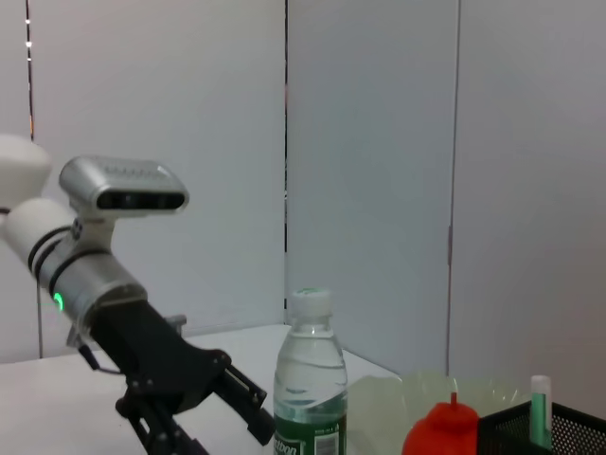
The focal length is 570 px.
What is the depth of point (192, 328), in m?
0.972
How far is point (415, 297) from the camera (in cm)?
76.3
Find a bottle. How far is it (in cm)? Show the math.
Position in the image: (310, 381)
Endpoints: (276, 372), (346, 372)
Size in pixels = 346 − 276 = 70 px
True size ≈ 5.7 cm
Distance from the camera = focal length × true size / size in pixels = 570 × 5.7 / 70 = 46.4 cm
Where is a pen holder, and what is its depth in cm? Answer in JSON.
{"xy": [504, 431], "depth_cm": 37.2}
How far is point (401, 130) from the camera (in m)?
0.767
